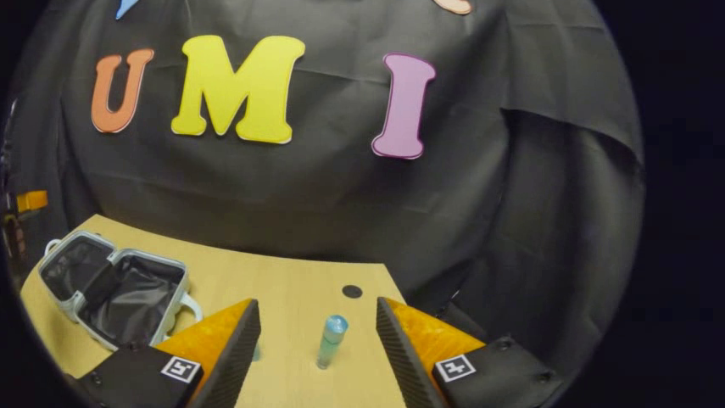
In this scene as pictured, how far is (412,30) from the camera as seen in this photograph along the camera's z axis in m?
0.621

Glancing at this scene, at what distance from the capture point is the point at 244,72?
1.867 ft

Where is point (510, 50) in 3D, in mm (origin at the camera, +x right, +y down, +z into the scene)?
(584, -614, 720)

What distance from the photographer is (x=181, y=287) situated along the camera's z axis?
46.3cm

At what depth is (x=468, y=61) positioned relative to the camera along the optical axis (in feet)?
2.271

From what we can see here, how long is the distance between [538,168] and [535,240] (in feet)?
0.867

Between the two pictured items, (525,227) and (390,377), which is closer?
(390,377)

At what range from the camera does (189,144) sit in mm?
614

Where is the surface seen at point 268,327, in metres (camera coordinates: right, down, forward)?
(-0.194, 0.315, 0.503)

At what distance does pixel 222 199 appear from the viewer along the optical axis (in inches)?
26.89

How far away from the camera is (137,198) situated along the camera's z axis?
2.106ft

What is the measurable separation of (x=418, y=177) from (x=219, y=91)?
2.071 ft

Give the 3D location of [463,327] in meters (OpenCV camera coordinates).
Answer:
(0.426, 0.572, 0.927)

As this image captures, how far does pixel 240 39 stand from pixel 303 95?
0.266m

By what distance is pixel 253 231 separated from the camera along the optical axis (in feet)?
2.415

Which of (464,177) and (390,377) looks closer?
(390,377)

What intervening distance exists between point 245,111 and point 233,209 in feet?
1.042

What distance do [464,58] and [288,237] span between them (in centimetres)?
83.5

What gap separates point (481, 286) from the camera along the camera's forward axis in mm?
904

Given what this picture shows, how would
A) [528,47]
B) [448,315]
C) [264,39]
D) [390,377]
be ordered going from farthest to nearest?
[448,315] > [528,47] > [264,39] > [390,377]

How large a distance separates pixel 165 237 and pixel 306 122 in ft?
2.059

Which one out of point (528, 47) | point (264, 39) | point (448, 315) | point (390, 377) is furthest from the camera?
point (448, 315)
